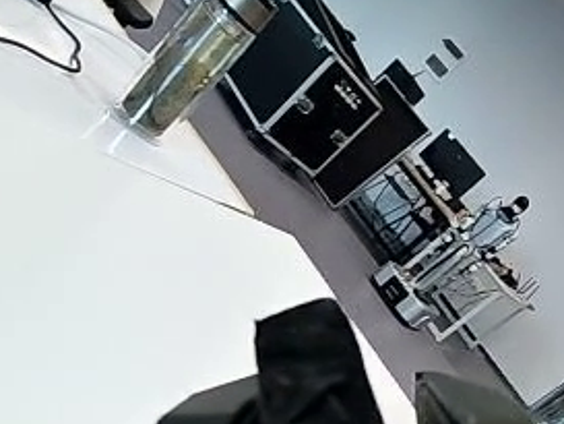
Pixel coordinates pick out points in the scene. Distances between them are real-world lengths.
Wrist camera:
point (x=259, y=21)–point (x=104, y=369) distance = 437 mm
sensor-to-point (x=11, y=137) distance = 488 mm
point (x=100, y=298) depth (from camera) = 411 mm
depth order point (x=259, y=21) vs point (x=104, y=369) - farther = Point (x=259, y=21)
